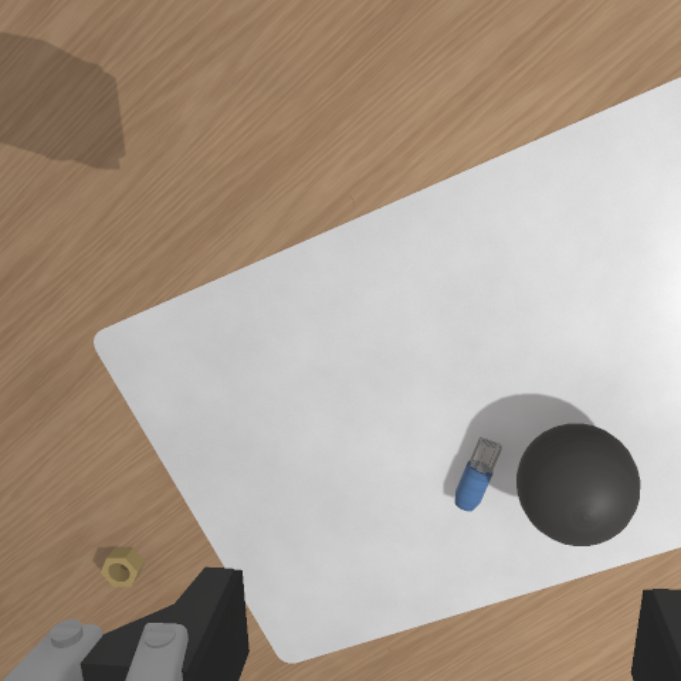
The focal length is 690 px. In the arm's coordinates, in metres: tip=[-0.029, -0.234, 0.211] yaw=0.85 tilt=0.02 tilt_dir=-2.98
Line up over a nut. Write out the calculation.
Nut: pixel (119, 573)
Where the gripper would land: (454, 302)
Offset right in the picture: about -0.189 m
Offset up in the picture: about -0.168 m
Picture right, in the arm's axes = (cos(yaw), sin(yaw)) = (cos(0.85), sin(0.85)) = (0.660, 0.751)
Picture up, in the arm's axes = (-sin(yaw), cos(yaw)) = (-0.751, 0.660)
Move = offset right * picture right + offset up * picture up = -0.189 * (0.660, 0.751) + (-0.168) * (-0.751, 0.660) = (0.001, -0.253) m
Goal = tip + move = (-0.029, -0.234) + (0.001, -0.253) = (-0.028, -0.487) m
Length of the move = sqrt(0.001^2 + (-0.253)^2) = 0.253 m
Already lined up (within 0.02 m)? 0.253 >= 0.02, so no
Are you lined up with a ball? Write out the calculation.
Ball: pixel (578, 484)
Where the gripper would land: (454, 302)
Offset right in the picture: about 0.057 m
Offset up in the picture: about -0.066 m
Picture right, in the arm's axes = (cos(yaw), sin(yaw)) = (cos(0.85), sin(0.85)) = (0.660, 0.751)
Picture up, in the arm's axes = (-sin(yaw), cos(yaw)) = (-0.751, 0.660)
Move = offset right * picture right + offset up * picture up = 0.057 * (0.660, 0.751) + (-0.066) * (-0.751, 0.660) = (0.087, -0.001) m
Goal = tip + move = (-0.029, -0.234) + (0.087, -0.001) = (0.058, -0.235) m
Length of the move = sqrt(0.087^2 + (-0.001)^2) = 0.087 m
Lined up (within 0.02 m)? 0.087 >= 0.02, so no
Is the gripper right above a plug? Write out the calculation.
Plug: pixel (477, 474)
Where the gripper would land: (454, 302)
Offset right in the picture: about 0.014 m
Offset up in the picture: about -0.086 m
Picture right, in the arm's axes = (cos(yaw), sin(yaw)) = (cos(0.85), sin(0.85)) = (0.660, 0.751)
Picture up, in the arm's axes = (-sin(yaw), cos(yaw)) = (-0.751, 0.660)
Move = offset right * picture right + offset up * picture up = 0.014 * (0.660, 0.751) + (-0.086) * (-0.751, 0.660) = (0.074, -0.046) m
Goal = tip + move = (-0.029, -0.234) + (0.074, -0.046) = (0.045, -0.280) m
Length of the move = sqrt(0.074^2 + (-0.046)^2) = 0.087 m
Lined up (within 0.02 m)? 0.087 >= 0.02, so no
